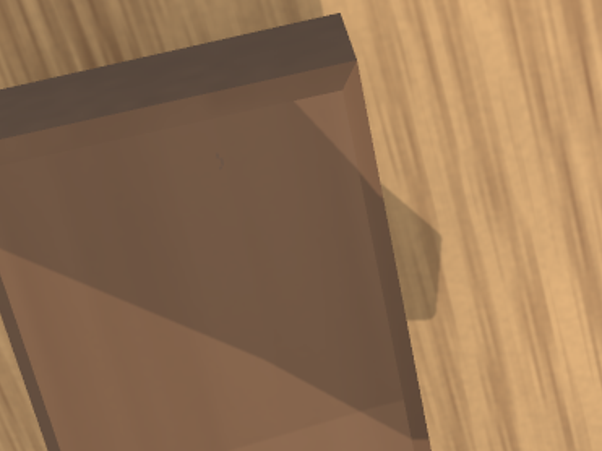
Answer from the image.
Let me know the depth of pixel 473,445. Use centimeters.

Approximately 11.9 cm

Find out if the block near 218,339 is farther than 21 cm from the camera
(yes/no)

No

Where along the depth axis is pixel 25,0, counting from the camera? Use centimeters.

Approximately 9.9 cm

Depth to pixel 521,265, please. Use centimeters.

Approximately 11.2 cm

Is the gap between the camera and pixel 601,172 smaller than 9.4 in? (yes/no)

Yes

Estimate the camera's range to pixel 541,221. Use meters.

Approximately 0.110 m

